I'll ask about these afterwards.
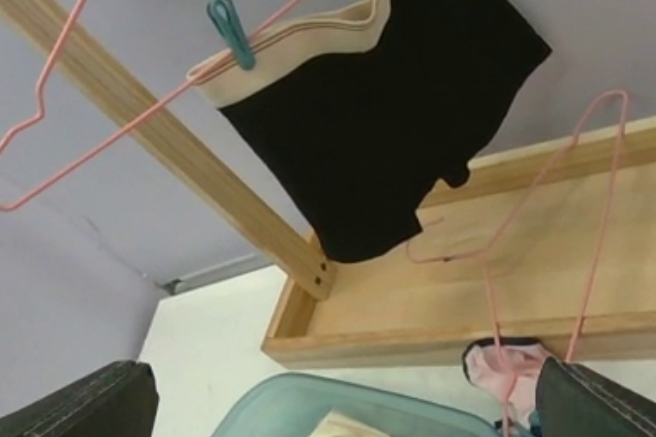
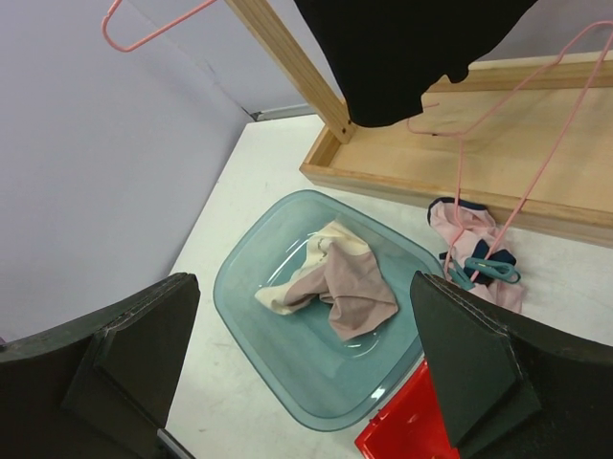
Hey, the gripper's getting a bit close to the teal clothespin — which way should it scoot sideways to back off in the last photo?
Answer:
left
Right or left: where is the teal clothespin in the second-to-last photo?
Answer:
left
